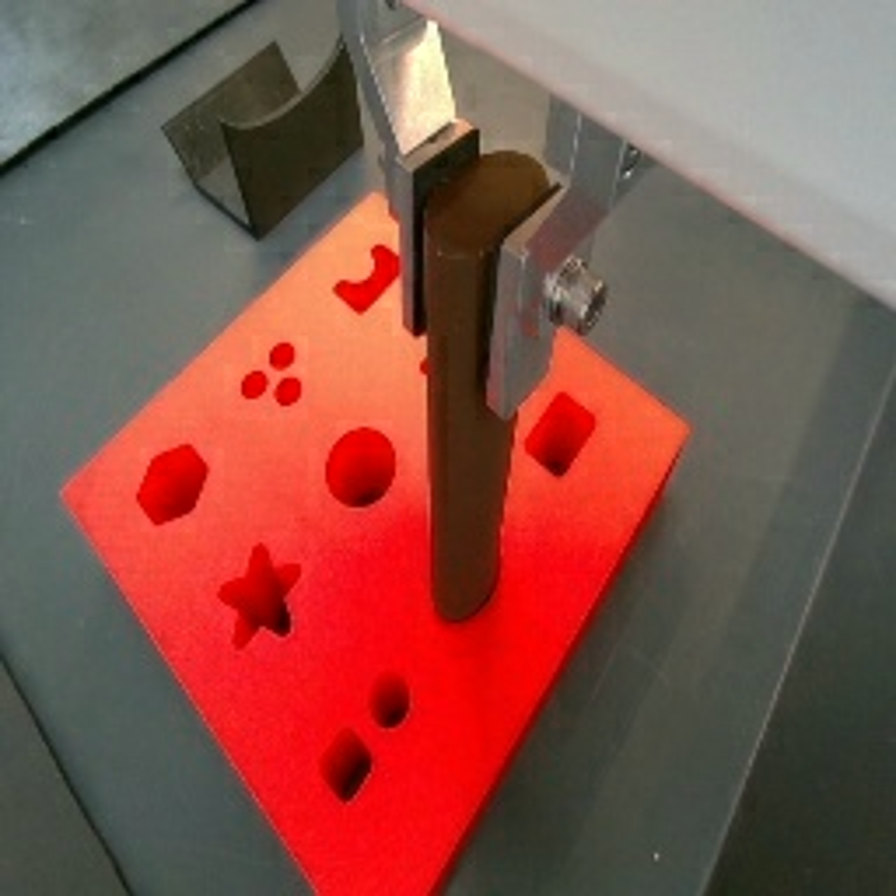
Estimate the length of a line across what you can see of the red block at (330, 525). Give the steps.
Real size ~ 23.0 cm
Edge pixels: (161, 396), (548, 691)
Size in the image = sqrt((548 - 161)**2 + (691 - 396)**2) = 487 px
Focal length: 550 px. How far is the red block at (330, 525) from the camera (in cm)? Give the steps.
Depth = focal length * real size / size in the image = 550 * 23.0 / 487 = 26.0 cm
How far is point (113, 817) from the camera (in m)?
0.256
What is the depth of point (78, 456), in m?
0.345
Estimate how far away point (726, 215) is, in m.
0.413
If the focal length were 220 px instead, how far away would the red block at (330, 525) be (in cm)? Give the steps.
Depth = focal length * real size / size in the image = 220 * 23.0 / 487 = 10.4 cm
